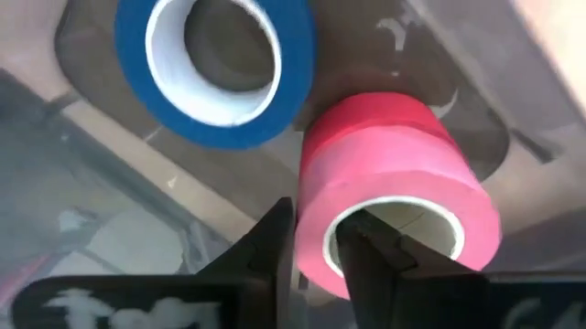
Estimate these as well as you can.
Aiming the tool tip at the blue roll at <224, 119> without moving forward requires three centimetres to the left and three centimetres up.
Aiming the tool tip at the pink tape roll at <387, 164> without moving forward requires one centimetre to the right and three centimetres up.
